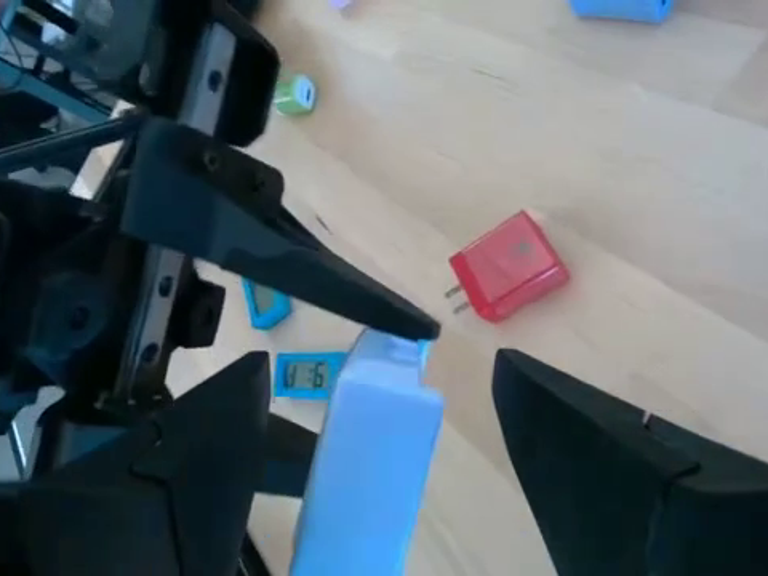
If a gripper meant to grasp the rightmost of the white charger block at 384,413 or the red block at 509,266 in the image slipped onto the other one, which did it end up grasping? The white charger block.
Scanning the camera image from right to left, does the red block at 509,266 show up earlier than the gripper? Yes.
